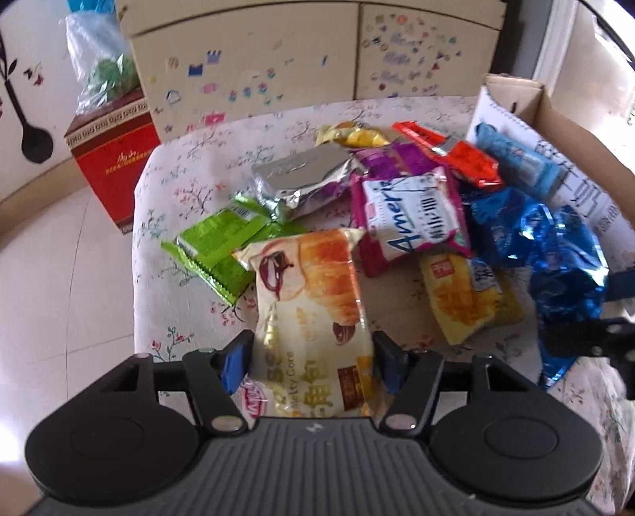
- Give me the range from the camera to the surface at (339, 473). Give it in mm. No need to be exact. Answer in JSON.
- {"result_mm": 46}
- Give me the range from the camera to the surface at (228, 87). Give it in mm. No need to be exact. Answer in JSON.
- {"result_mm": 297}
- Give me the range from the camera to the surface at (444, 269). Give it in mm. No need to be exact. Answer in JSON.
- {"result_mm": 181}
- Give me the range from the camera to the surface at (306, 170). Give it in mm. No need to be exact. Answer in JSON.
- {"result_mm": 219}
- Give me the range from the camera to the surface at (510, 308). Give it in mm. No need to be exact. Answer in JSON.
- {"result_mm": 175}
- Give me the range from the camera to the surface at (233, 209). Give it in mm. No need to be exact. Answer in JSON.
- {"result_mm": 215}
